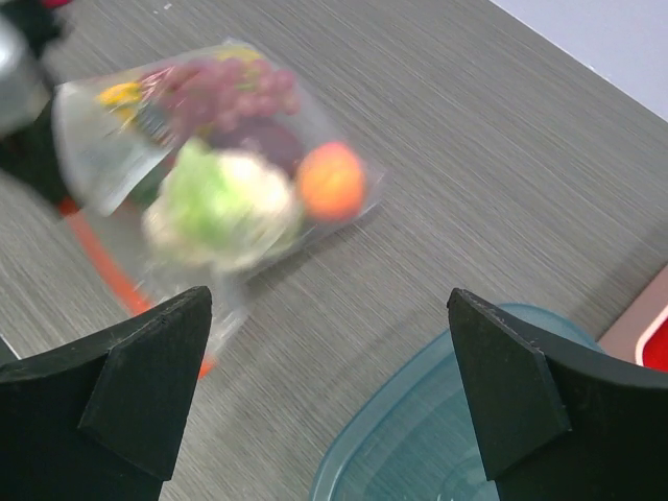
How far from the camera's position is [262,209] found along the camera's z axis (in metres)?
0.271

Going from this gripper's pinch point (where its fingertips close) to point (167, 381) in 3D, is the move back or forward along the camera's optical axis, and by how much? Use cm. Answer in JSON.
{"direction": "back", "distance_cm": 3.7}

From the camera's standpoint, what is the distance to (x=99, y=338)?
0.096 meters

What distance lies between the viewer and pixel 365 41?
0.512 m

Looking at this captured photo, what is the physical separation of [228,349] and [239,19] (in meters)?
0.402

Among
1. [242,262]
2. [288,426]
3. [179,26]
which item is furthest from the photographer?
[179,26]

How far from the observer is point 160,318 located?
0.360 ft

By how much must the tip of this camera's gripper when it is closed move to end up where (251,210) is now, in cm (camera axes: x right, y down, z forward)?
(-5.3, -4.4, 11.9)

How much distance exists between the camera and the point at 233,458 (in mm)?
303

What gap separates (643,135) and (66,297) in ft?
2.169

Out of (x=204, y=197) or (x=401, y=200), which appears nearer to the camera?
(x=204, y=197)

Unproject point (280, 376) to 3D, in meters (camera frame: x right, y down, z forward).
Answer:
(-0.045, 0.103, 0.332)

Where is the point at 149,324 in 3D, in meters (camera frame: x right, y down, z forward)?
(-0.048, 0.019, 0.105)

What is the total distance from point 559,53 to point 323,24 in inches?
12.82

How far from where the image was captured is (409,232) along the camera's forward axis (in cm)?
40.5

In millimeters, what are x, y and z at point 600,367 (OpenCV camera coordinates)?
(50, 22, 77)

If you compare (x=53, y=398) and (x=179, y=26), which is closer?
(x=53, y=398)

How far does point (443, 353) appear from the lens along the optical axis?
27.8 centimetres

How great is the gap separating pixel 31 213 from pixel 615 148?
63.2 cm

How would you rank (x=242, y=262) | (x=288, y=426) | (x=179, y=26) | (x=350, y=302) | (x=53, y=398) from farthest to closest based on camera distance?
1. (x=179, y=26)
2. (x=350, y=302)
3. (x=288, y=426)
4. (x=242, y=262)
5. (x=53, y=398)

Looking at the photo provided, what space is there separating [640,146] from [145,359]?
60.2 cm

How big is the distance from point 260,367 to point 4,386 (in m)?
0.286

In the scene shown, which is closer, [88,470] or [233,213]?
[88,470]

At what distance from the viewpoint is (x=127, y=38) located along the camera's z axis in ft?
1.518

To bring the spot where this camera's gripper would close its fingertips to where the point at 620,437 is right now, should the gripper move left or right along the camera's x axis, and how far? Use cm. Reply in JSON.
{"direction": "right", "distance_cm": 4.6}

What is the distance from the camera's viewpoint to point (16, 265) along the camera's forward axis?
1.118 ft

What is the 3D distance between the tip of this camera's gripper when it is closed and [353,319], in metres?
0.216
